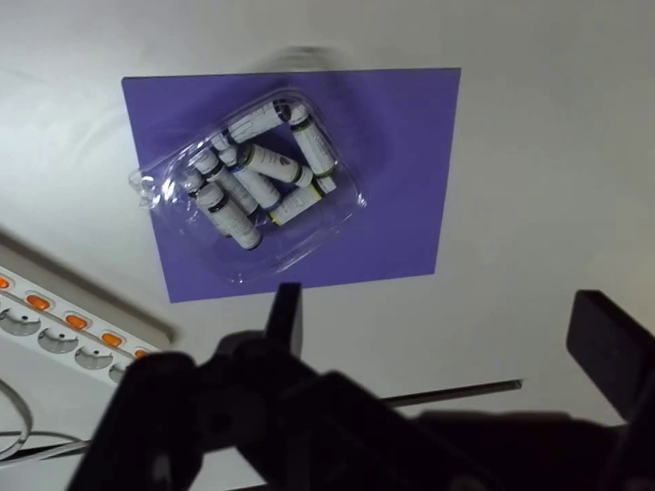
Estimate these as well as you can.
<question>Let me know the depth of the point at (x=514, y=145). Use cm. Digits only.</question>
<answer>56.6</answer>
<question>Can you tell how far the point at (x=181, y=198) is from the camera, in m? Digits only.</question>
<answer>0.524</answer>
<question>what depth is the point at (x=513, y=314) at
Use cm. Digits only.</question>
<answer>72.0</answer>
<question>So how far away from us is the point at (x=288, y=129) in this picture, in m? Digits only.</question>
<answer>0.496</answer>
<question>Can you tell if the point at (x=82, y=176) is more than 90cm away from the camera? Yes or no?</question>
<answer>No.</answer>
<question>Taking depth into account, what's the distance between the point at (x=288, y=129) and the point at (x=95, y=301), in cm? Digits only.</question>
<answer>29.0</answer>
